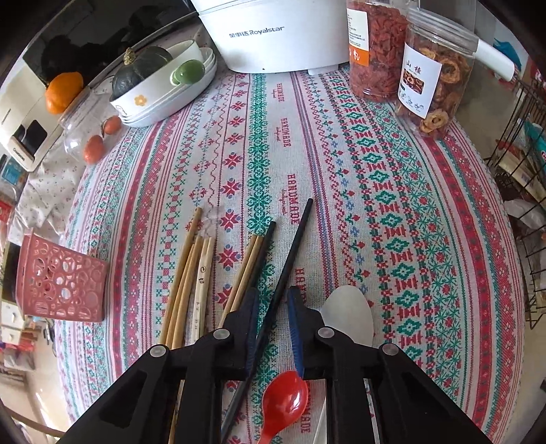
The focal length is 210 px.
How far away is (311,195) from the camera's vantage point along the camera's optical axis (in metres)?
0.144

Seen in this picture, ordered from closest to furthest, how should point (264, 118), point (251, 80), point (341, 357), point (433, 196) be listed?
point (341, 357) < point (433, 196) < point (264, 118) < point (251, 80)

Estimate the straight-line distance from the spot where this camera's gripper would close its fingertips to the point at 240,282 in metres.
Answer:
0.024

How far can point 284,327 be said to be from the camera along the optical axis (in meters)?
0.120

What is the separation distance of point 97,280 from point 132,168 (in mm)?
142

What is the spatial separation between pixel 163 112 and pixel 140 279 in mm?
208

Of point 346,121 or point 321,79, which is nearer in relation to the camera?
point 346,121

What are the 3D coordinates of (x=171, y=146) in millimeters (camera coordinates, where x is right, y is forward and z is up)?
(-117, 202, 107)

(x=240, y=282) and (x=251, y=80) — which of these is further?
(x=251, y=80)

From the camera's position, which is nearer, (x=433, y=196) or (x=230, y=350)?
(x=230, y=350)

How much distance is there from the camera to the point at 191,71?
153 mm

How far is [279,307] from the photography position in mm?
124

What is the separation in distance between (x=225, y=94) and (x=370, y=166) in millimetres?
199

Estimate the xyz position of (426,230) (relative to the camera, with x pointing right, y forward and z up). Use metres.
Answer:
(0.104, 0.117, 0.007)

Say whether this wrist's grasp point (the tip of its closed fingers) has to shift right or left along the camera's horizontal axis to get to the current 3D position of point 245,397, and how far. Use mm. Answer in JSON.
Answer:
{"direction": "left", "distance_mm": 19}

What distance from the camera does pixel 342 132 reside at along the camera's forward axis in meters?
0.156

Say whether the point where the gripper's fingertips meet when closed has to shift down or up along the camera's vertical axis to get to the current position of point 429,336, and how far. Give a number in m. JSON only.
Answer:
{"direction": "down", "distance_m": 0.023}

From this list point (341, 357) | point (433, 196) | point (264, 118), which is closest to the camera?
point (341, 357)

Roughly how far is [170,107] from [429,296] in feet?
1.068

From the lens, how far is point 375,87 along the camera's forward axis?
0.145 metres

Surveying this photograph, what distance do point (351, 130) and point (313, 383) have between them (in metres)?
0.192

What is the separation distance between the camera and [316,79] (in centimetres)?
19.1

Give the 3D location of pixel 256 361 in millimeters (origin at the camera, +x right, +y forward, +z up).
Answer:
(-11, 115, -75)

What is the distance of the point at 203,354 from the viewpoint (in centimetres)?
6.4

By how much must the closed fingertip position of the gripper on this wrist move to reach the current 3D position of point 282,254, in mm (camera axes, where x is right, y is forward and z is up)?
(4, 6, 28)

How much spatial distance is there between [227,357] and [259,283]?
0.068 metres

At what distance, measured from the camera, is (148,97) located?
177 millimetres
